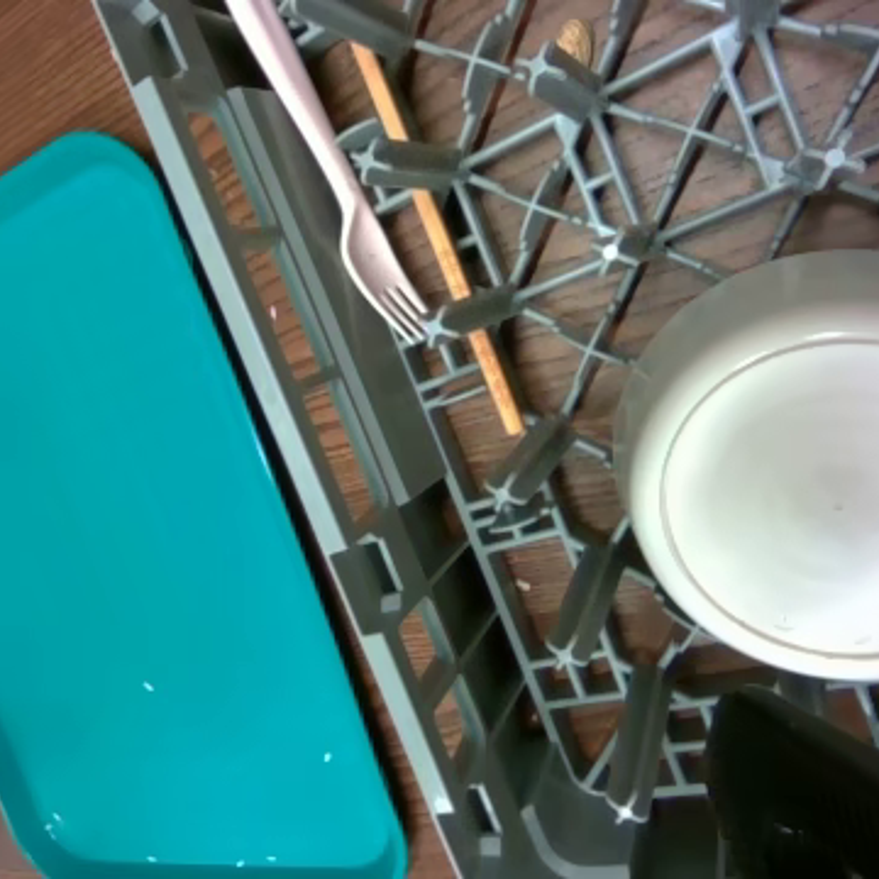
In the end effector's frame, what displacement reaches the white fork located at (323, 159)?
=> Left by 7 millimeters; up by 43 millimeters; forward by 236 millimeters.
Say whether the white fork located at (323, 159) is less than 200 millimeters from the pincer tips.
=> No.
